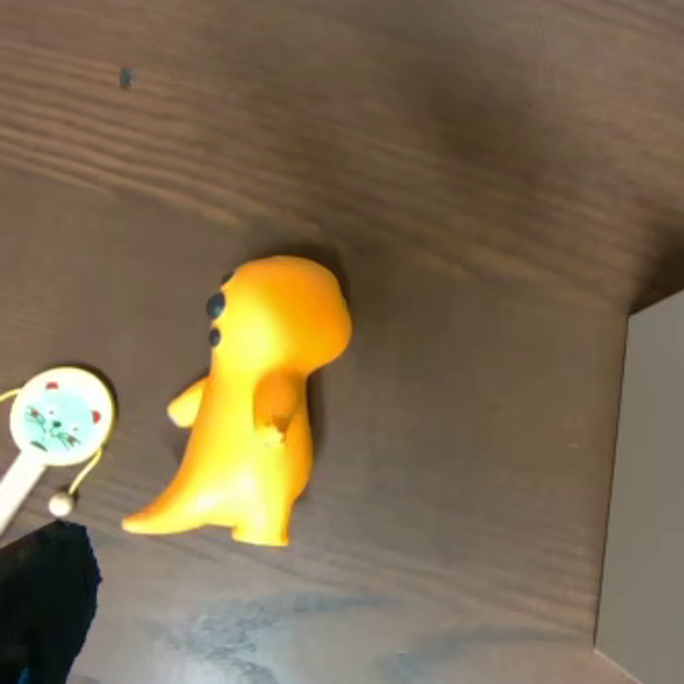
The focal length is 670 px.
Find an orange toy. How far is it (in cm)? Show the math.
Pixel: (279, 334)
Edges: (207, 525), (291, 257)
Size in pixels = sqrt((291 - 207)**2 + (525 - 257)**2) = 281 px
True size ~ 12.9 cm
Distance = focal length * true size / size in pixels = 670 * 12.9 / 281 = 30.8 cm
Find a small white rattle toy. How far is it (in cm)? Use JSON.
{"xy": [62, 406], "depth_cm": 34.5}
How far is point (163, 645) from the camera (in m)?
0.336
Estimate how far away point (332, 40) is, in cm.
40.9
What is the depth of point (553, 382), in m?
0.381
